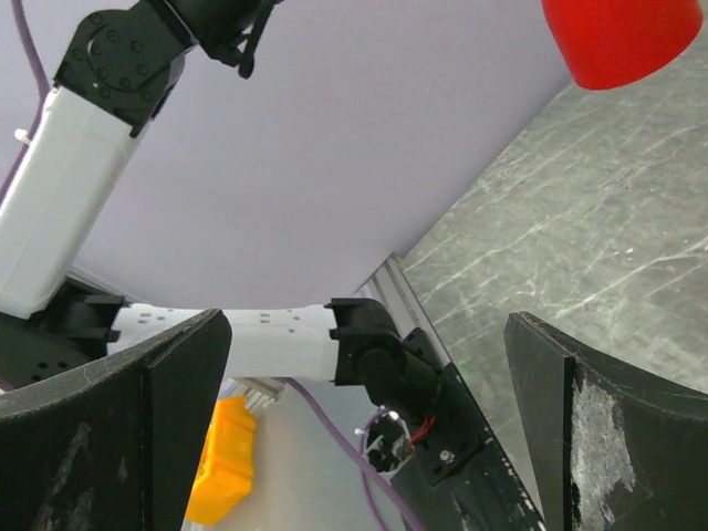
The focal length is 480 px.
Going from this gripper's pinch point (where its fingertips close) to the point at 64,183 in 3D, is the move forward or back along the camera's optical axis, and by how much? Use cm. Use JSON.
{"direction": "forward", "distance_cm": 19.3}

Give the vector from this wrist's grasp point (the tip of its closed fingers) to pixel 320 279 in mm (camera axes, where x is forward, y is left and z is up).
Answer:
(631, 57, -4)

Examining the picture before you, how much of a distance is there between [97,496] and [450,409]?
0.444m

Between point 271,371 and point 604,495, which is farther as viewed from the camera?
point 271,371

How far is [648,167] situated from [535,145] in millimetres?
195

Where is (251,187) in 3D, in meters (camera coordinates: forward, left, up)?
(0.695, 0.145, 0.111)

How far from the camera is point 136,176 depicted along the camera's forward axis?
0.664 m

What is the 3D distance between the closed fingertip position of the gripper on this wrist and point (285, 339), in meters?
0.296

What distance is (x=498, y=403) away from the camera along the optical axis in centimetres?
46.0

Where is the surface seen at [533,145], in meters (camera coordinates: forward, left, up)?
(0.652, -0.251, 0.167)

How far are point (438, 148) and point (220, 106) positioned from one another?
1.023ft

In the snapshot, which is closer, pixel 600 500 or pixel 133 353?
pixel 600 500

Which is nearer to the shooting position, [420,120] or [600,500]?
[600,500]

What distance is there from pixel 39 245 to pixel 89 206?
4.7 cm

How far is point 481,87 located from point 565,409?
2.178 feet

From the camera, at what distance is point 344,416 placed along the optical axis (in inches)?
25.22

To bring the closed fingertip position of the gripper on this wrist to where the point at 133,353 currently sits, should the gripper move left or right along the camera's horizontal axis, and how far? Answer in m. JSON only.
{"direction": "left", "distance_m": 0.052}

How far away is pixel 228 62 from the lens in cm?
35.1

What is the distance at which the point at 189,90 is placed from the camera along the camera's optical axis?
0.625m

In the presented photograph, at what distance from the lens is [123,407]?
0.306 ft

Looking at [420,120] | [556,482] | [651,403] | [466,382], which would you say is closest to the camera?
[651,403]

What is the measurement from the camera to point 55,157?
0.335m

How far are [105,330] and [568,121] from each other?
1.933 ft

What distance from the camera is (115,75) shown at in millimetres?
315

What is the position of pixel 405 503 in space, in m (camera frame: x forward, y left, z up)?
(0.477, -0.052, -0.239)

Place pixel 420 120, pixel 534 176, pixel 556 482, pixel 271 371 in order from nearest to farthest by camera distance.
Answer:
pixel 556 482 → pixel 271 371 → pixel 534 176 → pixel 420 120

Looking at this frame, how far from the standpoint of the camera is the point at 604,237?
1.540 feet
